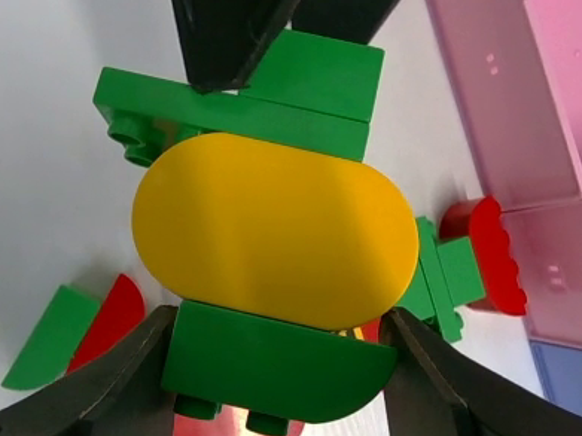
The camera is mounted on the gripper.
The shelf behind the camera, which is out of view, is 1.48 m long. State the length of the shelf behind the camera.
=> 1.48 m
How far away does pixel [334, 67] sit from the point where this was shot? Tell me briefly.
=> From where the picture was taken, pixel [334, 67] is about 13.4 cm away.
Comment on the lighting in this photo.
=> Bright, with soft shadows.
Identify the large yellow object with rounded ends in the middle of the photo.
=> It is a plastic toy building piece.
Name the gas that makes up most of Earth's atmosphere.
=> Nitrogen
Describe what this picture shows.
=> A black gripper is close to colorful toy building bricks on a pale surface, with pink containers off to the right.
